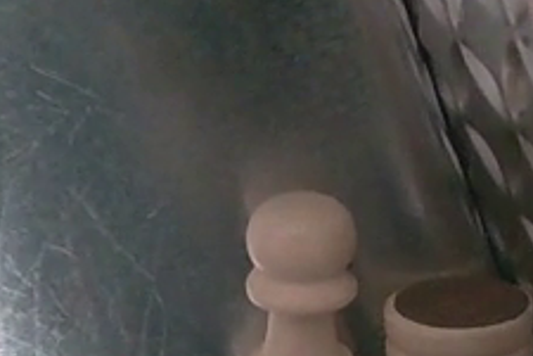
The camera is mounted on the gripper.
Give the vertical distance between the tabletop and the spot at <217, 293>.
0.0 cm

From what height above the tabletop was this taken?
11.0 cm

